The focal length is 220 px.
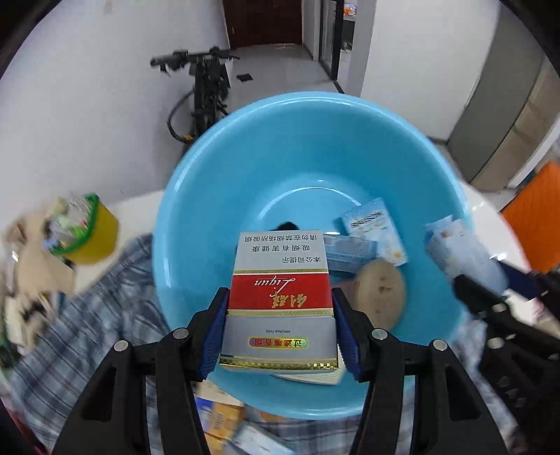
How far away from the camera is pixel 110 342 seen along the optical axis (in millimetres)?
208

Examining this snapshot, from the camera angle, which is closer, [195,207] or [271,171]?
[195,207]

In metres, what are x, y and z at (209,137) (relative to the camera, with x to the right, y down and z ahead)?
(-0.063, -0.089, 0.170)

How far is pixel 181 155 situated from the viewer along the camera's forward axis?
1345 mm

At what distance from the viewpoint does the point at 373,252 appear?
21.9 cm

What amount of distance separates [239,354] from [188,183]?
0.464 feet

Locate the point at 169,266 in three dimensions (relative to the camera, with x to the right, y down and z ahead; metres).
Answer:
(-0.088, 0.024, 0.154)

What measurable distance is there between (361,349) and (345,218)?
0.664ft

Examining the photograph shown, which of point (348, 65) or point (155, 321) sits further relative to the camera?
point (348, 65)

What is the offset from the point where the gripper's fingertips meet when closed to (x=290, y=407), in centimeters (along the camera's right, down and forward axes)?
(0.9, 10.2, 0.1)

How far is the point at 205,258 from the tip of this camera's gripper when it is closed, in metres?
0.095

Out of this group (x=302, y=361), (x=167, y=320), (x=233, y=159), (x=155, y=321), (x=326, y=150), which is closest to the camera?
(x=302, y=361)

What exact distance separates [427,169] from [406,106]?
59.15 inches

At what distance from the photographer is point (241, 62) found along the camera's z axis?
2.218 metres

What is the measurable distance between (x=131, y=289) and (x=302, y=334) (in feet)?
0.949

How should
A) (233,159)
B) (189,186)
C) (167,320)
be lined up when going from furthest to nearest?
(233,159) > (189,186) > (167,320)

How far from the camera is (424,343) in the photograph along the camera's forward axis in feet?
0.507

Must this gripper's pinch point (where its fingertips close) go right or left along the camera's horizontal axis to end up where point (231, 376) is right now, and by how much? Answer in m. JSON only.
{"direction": "left", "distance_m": 0.038}

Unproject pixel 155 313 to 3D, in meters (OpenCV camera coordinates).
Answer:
(-0.182, 0.112, 0.262)

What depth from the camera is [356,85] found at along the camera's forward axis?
1136 millimetres

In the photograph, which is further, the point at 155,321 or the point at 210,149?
the point at 155,321

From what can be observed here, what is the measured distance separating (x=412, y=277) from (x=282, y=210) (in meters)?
0.183

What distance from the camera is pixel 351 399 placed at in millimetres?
136

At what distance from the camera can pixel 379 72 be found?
93.3 centimetres

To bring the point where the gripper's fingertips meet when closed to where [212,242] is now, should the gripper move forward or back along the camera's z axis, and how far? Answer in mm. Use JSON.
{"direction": "forward", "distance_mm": 73}

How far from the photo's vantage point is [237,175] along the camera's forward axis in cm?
21.0

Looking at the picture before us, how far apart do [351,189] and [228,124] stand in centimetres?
17.2
